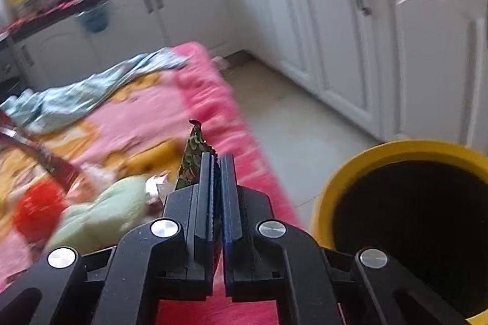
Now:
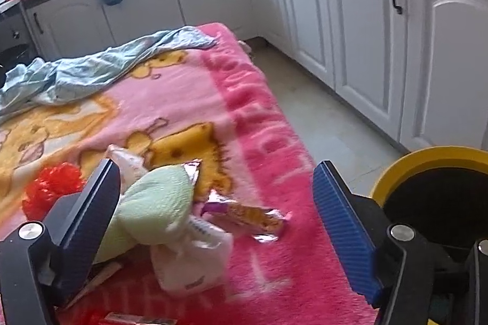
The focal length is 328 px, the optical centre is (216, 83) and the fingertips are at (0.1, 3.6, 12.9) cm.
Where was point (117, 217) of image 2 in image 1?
[85, 223]
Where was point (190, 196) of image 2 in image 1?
[143, 201]
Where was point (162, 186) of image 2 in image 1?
[122, 194]
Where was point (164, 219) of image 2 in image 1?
[119, 221]
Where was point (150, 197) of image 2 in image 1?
[111, 204]
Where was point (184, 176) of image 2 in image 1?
[141, 185]
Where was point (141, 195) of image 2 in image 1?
[104, 203]
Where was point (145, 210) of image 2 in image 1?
[106, 215]
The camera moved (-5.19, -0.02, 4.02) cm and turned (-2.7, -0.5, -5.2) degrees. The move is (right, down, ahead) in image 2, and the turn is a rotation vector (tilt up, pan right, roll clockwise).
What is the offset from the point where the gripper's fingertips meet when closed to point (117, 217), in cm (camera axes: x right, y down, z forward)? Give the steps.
In image 1: (85, 223)
Lens distortion: too large to triangulate
Depth by eye ≈ 23.9 cm
Right of the camera ≈ -8.0 cm
Down from the camera ≈ 10.7 cm
From the fingertips = (right, down, depth) − fingertips = (-8.0, 10.7, 23.9) − (0.1, 3.6, 12.9) = (-8.1, 7.1, 11.0) cm
Is that point where the fingertips would close? no
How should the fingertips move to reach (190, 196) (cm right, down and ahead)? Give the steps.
In image 1: (143, 201)
Lens distortion: too large to triangulate
Depth by eye ≈ 24.3 cm
Right of the camera ≈ -2.0 cm
Down from the camera ≈ 8.7 cm
From the fingertips = (right, down, depth) − fingertips = (-2.0, 8.7, 24.3) − (0.1, 3.6, 12.9) = (-2.1, 5.1, 11.4) cm
Is that point where the fingertips would close? no
